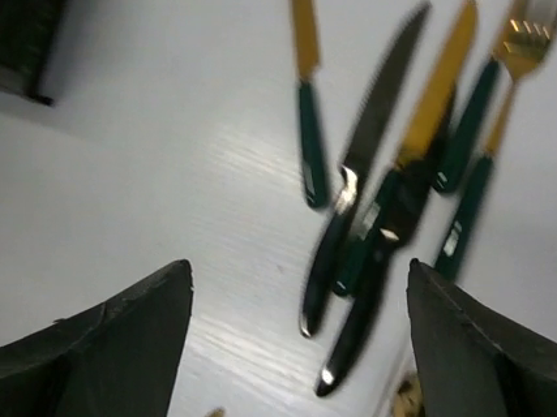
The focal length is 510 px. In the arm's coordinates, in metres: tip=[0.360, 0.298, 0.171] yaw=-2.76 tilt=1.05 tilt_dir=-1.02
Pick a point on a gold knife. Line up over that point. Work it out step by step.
Gold knife: at (307, 43)
Where the gripper would land: (383, 281)
Error right in the image ≈ -0.047 m
Error up in the image ≈ 0.152 m
Image right, in the arm's axes = (cos(yaw), sin(yaw)) = (cos(-2.76), sin(-2.76)) = (-0.928, -0.372)
Image up, in the arm's axes = (-sin(yaw), cos(yaw)) = (0.372, -0.928)
Move = error right · image right + error up · image up = -0.047 · (-0.928, -0.372) + 0.152 · (0.372, -0.928) = (0.100, -0.124) m
Goal = tip + move = (0.360, 0.298) + (0.100, -0.124) = (0.460, 0.174) m
Length of the move = √(0.100² + (-0.124)²) = 0.159 m
Lined up already (within 0.02 m)? 0.159 ≥ 0.02, so no
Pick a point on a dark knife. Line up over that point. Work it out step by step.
Dark knife: at (385, 90)
Where the gripper would land: (383, 281)
Error right in the image ≈ 0.003 m
Error up in the image ≈ 0.116 m
Image right, in the arm's axes = (cos(yaw), sin(yaw)) = (cos(-2.76), sin(-2.76)) = (-0.928, -0.372)
Image up, in the arm's axes = (-sin(yaw), cos(yaw)) = (0.372, -0.928)
Move = error right · image right + error up · image up = 0.003 · (-0.928, -0.372) + 0.116 · (0.372, -0.928) = (0.040, -0.109) m
Goal = tip + move = (0.360, 0.298) + (0.040, -0.109) = (0.400, 0.189) m
Length of the move = √(0.040² + (-0.109)²) = 0.116 m
Lined up already (within 0.02 m)? 0.116 ≥ 0.02, so no
